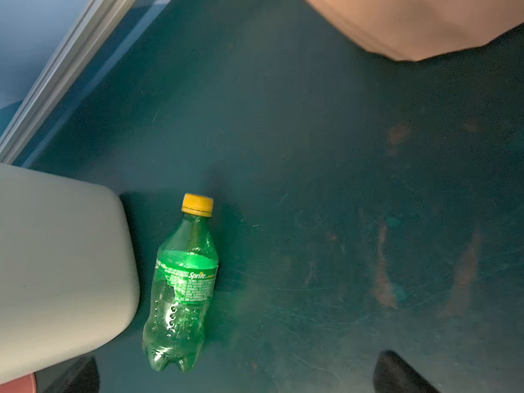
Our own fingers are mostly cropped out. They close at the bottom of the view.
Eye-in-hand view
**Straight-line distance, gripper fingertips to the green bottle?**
My estimate: 17.9 cm.

